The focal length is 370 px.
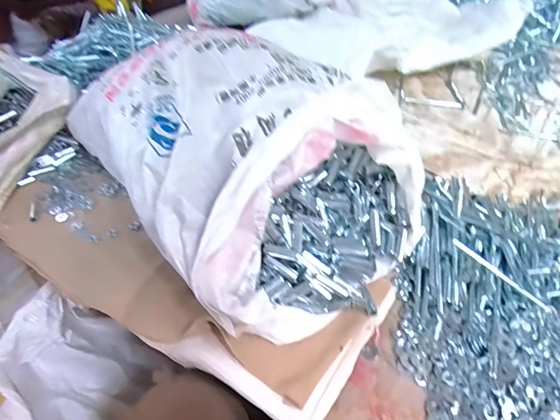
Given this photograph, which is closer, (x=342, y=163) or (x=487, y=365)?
(x=487, y=365)

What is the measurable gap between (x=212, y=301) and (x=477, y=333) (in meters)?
0.299

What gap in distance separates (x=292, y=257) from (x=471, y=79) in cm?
79.2

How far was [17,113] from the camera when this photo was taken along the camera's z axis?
0.702m

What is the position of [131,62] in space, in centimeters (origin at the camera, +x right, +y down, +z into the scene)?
(-23.9, -23.8, 60.0)

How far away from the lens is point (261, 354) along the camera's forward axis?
1.361 ft

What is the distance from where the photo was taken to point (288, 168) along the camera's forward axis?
441 millimetres

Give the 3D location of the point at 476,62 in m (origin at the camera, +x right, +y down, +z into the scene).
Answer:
(0.524, -0.392, 0.987)

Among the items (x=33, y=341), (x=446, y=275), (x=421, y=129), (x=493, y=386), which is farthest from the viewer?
(x=421, y=129)

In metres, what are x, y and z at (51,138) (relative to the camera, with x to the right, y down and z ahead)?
(-0.418, -0.131, 0.684)

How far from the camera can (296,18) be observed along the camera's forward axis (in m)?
1.002

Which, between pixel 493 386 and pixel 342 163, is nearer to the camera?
pixel 493 386

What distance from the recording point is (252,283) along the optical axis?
42.5cm

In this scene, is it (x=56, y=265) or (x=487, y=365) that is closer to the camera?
(x=487, y=365)

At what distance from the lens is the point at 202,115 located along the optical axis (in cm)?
49.3

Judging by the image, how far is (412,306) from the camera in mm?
461

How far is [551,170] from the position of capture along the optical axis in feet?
2.197

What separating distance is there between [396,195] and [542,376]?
24.8cm

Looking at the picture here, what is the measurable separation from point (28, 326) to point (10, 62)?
0.568 metres

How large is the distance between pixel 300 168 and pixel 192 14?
2.906ft

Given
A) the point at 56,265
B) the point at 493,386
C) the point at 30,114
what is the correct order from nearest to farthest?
the point at 493,386
the point at 56,265
the point at 30,114

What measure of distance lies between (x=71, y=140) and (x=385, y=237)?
1.978ft

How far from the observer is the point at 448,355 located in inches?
16.12
